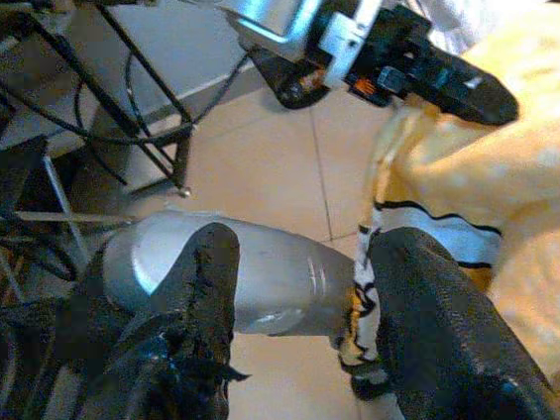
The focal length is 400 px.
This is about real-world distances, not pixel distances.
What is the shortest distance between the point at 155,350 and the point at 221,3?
0.674 feet

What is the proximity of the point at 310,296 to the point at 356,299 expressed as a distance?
0.048 meters

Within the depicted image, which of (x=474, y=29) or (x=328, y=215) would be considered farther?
(x=328, y=215)

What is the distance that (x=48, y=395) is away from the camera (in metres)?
0.228

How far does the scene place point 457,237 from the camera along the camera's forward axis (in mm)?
301

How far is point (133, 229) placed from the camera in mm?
300

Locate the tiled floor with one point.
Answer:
[287,206]

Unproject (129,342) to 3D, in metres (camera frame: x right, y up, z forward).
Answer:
(-0.024, -0.021, 0.063)

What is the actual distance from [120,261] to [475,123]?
24.9 cm

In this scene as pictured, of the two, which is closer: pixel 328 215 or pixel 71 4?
pixel 71 4

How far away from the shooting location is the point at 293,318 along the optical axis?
1.052 ft

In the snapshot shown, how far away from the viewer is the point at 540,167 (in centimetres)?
19.8

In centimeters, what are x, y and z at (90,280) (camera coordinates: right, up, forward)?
(-14.8, -5.5, 30.8)

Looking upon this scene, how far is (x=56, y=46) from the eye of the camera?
109.0cm

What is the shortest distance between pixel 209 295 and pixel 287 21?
19.1 cm

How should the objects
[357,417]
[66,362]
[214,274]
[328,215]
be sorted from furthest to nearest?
[328,215] → [357,417] → [66,362] → [214,274]

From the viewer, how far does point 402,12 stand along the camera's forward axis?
22.2 cm

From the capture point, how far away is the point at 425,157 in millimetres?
250
